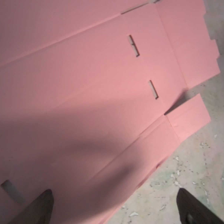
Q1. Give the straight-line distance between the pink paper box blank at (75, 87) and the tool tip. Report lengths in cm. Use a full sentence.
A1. Measured at the fingertips, my distance to the pink paper box blank at (75, 87) is 8.5cm.

